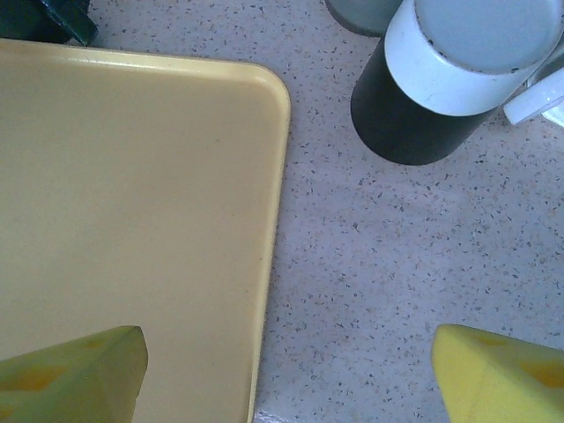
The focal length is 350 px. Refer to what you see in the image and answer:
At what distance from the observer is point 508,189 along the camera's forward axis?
0.790ft

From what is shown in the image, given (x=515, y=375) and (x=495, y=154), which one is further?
(x=495, y=154)

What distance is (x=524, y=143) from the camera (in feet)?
0.805

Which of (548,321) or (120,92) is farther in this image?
(120,92)

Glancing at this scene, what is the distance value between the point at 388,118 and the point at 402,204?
65 mm

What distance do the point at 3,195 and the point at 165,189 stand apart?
119 mm

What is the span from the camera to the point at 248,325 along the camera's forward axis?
23.0cm

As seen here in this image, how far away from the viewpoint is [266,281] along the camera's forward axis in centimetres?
22.4

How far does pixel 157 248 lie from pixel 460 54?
21.0 cm

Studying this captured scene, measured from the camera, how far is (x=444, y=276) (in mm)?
234

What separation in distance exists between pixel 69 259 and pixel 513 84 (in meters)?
0.285

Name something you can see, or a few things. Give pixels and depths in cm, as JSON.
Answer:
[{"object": "white mug", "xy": [471, 53], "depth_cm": 14.9}]

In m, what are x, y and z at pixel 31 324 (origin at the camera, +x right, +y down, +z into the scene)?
(-0.173, 0.075, 0.235)

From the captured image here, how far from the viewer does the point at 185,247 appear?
0.240 m

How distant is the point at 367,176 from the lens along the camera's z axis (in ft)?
0.805

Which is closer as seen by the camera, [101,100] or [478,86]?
[478,86]

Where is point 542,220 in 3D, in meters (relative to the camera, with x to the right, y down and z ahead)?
(0.180, 0.004, 0.237)

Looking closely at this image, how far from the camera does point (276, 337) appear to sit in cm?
23.1
